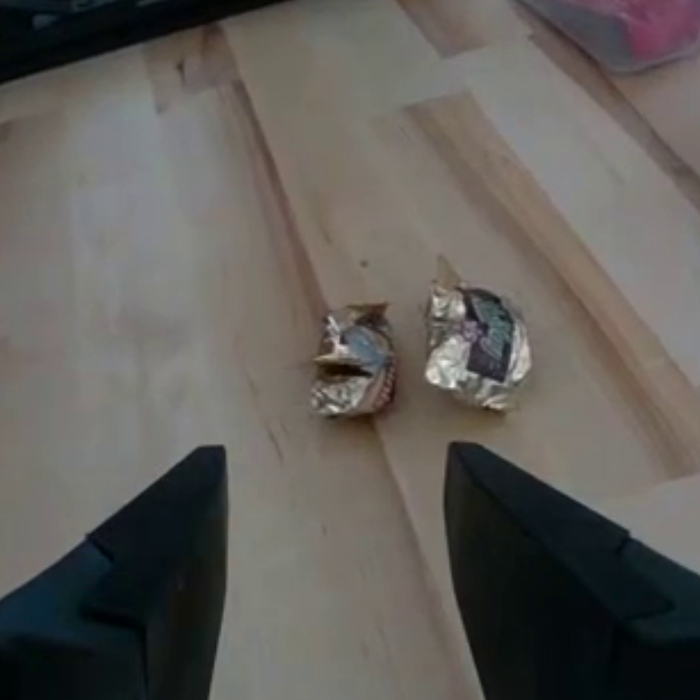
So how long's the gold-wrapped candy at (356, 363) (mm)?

35 millimetres.

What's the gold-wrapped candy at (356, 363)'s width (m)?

0.025 metres.

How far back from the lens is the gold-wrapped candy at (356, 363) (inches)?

8.9 inches.

